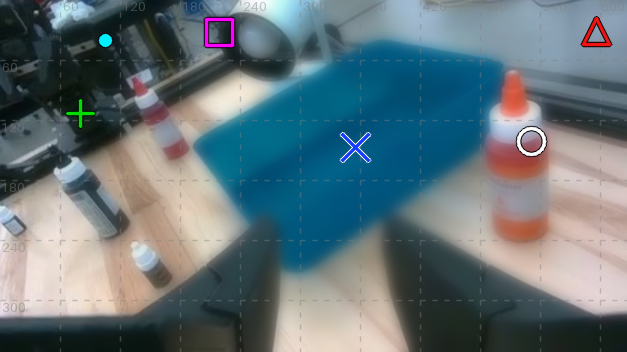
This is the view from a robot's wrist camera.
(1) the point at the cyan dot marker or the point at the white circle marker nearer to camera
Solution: The point at the white circle marker.
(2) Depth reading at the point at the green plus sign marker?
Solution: 648 millimetres.
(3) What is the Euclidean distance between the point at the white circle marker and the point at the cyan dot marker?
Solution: 1200 millimetres.
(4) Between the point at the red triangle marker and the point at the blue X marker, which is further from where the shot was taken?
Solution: The point at the red triangle marker.
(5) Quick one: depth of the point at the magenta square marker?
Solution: 531 millimetres.
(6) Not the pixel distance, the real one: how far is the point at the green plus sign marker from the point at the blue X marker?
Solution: 491 millimetres.
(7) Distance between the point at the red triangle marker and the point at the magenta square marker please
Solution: 2285 millimetres.
